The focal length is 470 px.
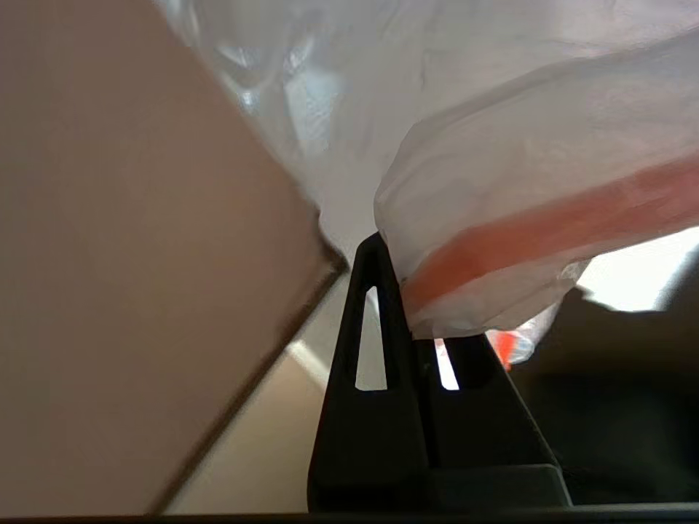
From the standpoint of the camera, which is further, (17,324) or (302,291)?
(302,291)

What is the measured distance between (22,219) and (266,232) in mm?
252

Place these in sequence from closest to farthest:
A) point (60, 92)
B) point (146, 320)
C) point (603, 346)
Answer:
point (60, 92) → point (146, 320) → point (603, 346)

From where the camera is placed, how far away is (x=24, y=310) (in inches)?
12.99

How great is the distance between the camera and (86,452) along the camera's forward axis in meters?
0.40

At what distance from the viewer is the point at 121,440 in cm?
42.5

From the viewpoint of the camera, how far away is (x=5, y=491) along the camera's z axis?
346 millimetres

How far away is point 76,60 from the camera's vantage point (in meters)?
0.33

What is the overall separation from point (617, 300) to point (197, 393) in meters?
0.46

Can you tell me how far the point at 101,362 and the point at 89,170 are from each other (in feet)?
0.51

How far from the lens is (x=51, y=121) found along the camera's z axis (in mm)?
325

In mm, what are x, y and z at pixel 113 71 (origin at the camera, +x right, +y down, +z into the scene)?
(-176, -141, 354)

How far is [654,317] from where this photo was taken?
0.49m

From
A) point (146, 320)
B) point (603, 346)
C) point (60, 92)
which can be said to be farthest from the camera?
point (603, 346)

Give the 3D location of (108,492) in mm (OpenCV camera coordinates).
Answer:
(-217, 207, 422)

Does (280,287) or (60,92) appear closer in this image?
(60,92)

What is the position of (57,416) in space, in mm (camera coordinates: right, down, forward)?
(-228, 121, 367)

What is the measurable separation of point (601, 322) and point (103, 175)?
0.52m

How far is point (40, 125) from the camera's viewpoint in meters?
0.32

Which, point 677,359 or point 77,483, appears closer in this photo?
point 77,483

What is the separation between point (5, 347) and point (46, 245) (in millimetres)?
74

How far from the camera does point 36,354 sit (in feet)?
1.13

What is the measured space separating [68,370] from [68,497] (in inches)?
4.50
